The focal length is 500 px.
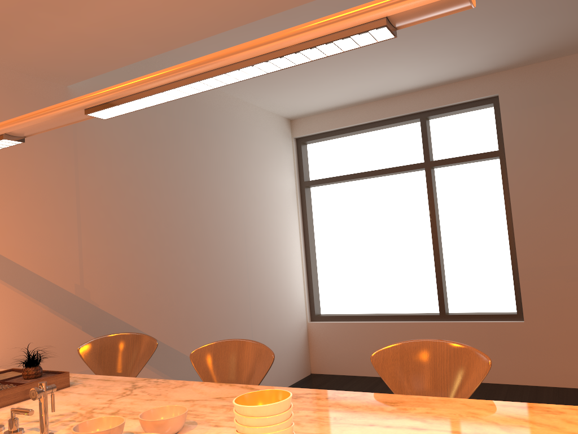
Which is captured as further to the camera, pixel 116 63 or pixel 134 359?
pixel 116 63

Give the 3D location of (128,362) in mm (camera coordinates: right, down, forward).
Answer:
(-832, 755, 2602)

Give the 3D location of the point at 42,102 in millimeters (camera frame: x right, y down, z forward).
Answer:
(-1521, -704, 3084)

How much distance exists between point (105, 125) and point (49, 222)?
83 centimetres

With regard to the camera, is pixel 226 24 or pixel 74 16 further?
pixel 226 24

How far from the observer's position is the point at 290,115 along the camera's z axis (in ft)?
19.1

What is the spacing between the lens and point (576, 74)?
4544 millimetres

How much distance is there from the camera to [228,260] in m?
4.61

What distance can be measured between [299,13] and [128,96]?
2343mm

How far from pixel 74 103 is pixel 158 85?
295mm

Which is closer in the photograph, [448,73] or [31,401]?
[31,401]

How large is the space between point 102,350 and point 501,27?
11.8 feet

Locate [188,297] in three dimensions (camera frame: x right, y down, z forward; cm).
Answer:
(-82, 66, 408)

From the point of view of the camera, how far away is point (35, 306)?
9.52 ft

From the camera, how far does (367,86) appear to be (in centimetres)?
499

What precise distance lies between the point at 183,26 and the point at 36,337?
1932 millimetres

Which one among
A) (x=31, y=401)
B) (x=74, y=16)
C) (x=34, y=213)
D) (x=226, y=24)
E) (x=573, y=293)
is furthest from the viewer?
(x=573, y=293)

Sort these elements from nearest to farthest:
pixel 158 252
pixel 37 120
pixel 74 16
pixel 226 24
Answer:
pixel 37 120 < pixel 74 16 < pixel 226 24 < pixel 158 252

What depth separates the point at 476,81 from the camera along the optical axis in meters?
4.99

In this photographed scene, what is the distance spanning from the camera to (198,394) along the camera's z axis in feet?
5.90

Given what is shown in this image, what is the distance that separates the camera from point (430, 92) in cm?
522

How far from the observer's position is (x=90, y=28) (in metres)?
2.51

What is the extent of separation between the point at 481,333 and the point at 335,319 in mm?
1604
